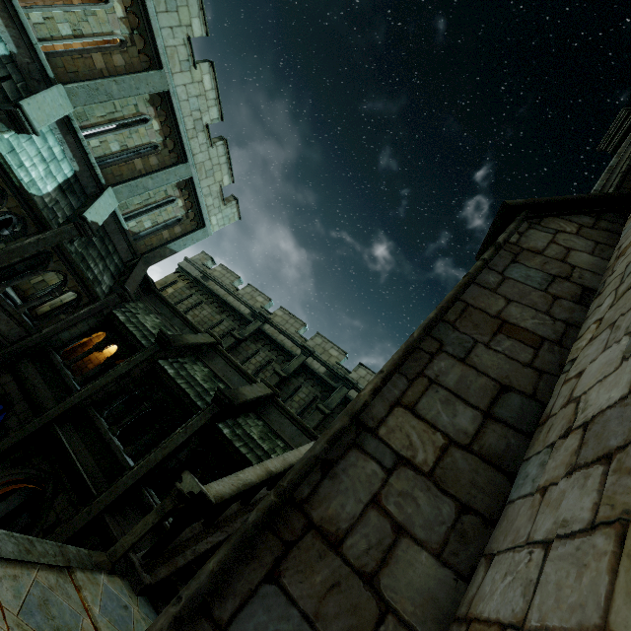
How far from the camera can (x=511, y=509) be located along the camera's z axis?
176 cm

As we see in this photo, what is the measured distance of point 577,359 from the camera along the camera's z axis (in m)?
2.36

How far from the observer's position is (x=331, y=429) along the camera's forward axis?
2129 mm

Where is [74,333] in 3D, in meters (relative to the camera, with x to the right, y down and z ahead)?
(-9.34, 0.71, 12.23)

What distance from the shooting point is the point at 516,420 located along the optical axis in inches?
88.7

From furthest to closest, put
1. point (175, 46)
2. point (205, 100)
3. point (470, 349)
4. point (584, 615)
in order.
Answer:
point (205, 100), point (175, 46), point (470, 349), point (584, 615)

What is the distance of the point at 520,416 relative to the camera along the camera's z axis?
7.48 ft

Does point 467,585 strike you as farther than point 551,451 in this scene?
No

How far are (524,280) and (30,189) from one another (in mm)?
12599

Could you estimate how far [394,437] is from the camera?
2152 millimetres

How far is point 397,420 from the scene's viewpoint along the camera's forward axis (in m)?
2.23

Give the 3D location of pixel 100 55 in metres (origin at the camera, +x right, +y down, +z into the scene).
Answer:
(-6.83, -8.24, 10.01)

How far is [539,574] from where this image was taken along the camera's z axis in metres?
1.18

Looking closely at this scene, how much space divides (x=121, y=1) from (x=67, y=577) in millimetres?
14404

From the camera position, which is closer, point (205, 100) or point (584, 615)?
point (584, 615)

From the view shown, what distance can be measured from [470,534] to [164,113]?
15.3m

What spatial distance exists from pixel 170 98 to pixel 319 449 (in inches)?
570

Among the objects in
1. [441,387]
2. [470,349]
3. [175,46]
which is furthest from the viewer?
[175,46]

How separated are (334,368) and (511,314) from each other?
44.6 ft

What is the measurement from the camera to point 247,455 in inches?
369

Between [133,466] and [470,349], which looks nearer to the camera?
[470,349]

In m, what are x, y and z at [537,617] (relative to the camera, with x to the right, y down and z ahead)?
(0.72, 0.98, 1.03)

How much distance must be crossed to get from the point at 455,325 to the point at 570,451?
4.60 feet
